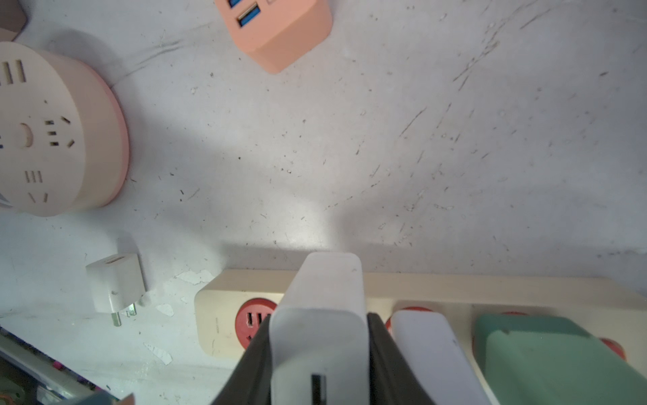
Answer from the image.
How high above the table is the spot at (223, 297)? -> around 0.026 m
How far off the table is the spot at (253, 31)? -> around 0.026 m
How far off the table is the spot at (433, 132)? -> around 0.000 m
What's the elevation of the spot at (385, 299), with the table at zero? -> around 0.023 m
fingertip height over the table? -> around 0.055 m
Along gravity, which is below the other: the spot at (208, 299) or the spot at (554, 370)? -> the spot at (208, 299)
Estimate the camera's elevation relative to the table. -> around 0.137 m
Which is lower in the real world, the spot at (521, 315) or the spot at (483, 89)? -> the spot at (483, 89)
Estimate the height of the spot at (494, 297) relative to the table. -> around 0.019 m
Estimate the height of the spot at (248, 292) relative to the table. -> around 0.026 m
